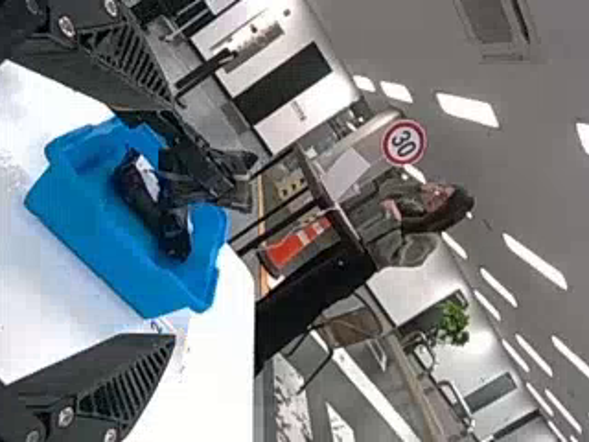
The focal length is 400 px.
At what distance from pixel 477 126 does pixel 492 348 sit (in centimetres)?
509.0

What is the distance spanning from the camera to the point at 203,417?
1.539 feet

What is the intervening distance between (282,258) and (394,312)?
182.18 inches

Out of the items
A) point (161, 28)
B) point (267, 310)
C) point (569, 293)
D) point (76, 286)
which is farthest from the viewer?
point (161, 28)

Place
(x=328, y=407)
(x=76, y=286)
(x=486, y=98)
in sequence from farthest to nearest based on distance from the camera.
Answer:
(x=486, y=98) > (x=328, y=407) > (x=76, y=286)

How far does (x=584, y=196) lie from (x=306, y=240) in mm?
2366

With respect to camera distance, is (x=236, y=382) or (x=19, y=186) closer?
(x=19, y=186)

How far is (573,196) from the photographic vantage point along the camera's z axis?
328.3 cm

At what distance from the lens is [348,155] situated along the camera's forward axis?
1959 millimetres

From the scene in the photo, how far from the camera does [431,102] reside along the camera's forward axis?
16.073 feet

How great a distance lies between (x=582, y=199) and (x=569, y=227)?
0.52 metres

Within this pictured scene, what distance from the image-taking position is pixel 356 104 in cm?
728.3

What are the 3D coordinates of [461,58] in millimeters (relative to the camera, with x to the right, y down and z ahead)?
(1555, -1522, 3615)

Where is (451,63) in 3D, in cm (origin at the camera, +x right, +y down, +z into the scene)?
(155.6, -155.7, 383.8)

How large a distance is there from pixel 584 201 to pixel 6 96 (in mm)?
3870

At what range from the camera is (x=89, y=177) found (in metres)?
0.54

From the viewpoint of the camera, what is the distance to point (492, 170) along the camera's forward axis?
4.42m

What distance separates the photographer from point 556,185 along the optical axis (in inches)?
134.32

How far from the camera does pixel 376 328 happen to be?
2658mm

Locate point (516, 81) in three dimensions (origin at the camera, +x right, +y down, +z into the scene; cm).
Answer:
(177.7, -111.5, 307.4)

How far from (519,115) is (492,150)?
856 millimetres

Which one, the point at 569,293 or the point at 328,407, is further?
the point at 569,293
